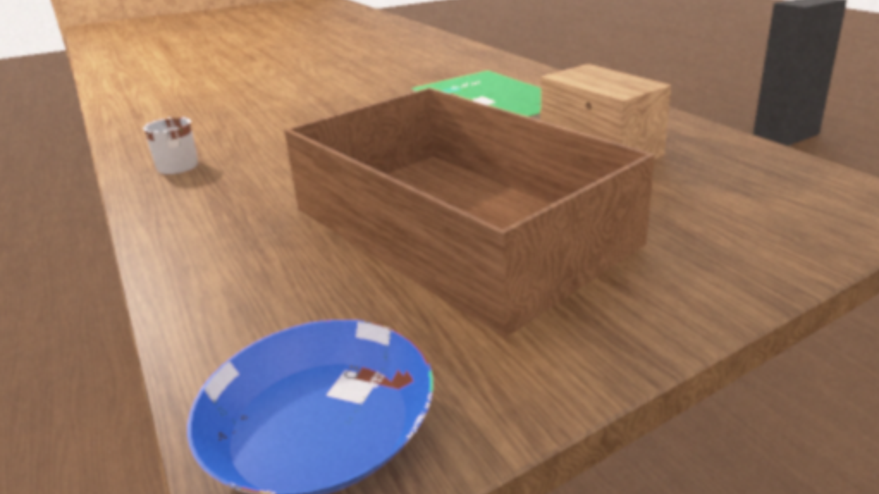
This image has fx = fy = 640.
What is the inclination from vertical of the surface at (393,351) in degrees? 36°
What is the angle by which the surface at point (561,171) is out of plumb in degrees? 0°
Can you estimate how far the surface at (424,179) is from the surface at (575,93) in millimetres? 177 millimeters
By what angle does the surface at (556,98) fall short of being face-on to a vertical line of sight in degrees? 90°
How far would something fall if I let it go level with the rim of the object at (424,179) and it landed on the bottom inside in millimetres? 75 millimeters
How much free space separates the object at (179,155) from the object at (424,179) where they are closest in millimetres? 171 millimeters
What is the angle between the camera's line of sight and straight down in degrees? 59°
